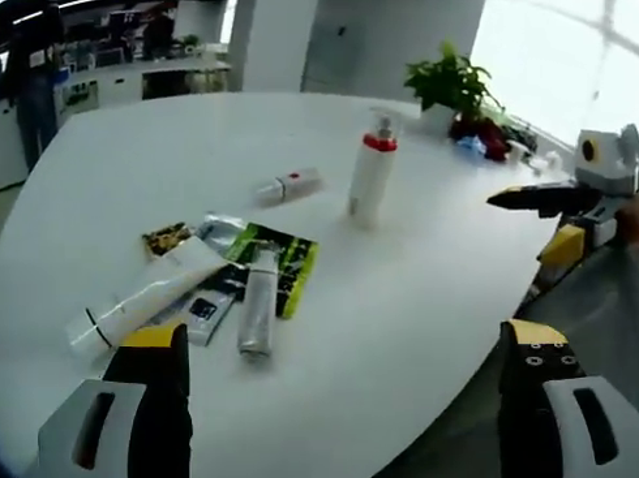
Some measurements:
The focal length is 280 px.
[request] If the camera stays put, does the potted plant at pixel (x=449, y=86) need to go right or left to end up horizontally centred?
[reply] left
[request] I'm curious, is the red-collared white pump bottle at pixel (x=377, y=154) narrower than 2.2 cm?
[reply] nope
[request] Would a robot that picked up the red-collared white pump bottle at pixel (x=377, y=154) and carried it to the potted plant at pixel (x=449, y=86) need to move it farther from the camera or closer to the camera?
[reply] farther
